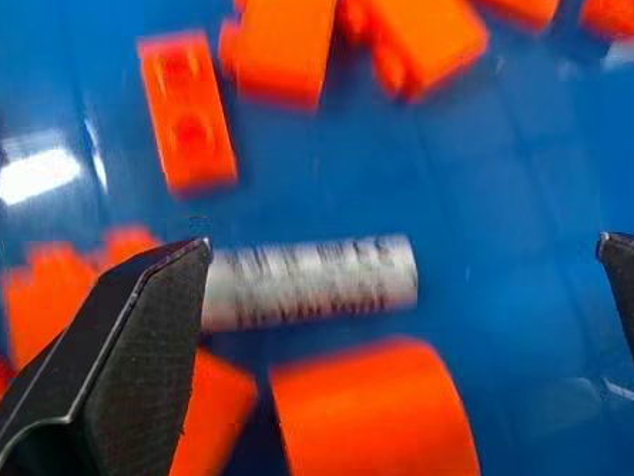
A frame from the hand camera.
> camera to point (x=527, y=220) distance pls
5 in
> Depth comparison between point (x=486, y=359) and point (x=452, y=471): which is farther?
Point (x=486, y=359)
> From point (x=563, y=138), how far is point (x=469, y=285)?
2 in
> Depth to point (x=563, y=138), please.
6 in
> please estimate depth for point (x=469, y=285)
5 in
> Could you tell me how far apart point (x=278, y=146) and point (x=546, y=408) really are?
3 in
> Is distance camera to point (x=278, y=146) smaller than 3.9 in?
No
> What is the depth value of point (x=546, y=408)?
5 in
